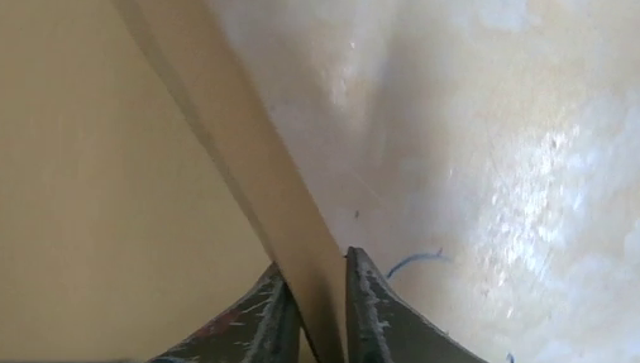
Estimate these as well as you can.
From the lens, point (103, 353) is about 202 millimetres away.
Straight-line distance, point (166, 6) to point (103, 353): 125 millimetres.
Judging by eye, point (471, 147) is 159 millimetres from the camera.
Point (545, 171) lies at roughly 157 millimetres from the camera.
Straight-line distance, point (252, 119) to point (545, 171): 89 millimetres.
